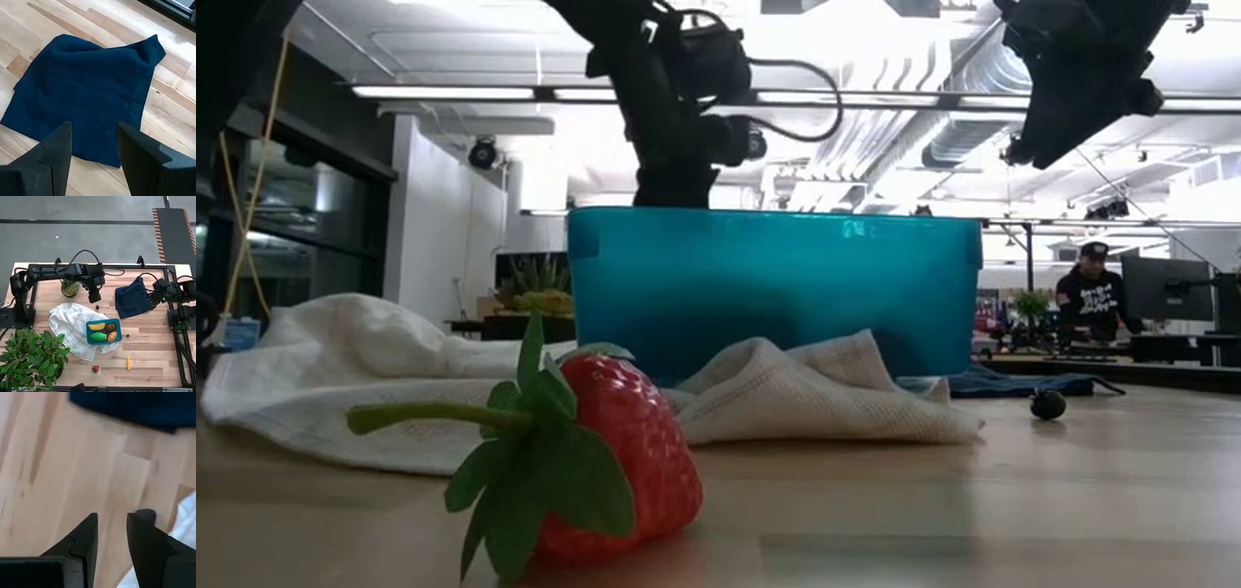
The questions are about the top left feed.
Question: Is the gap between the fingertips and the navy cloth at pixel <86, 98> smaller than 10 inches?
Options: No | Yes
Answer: Yes

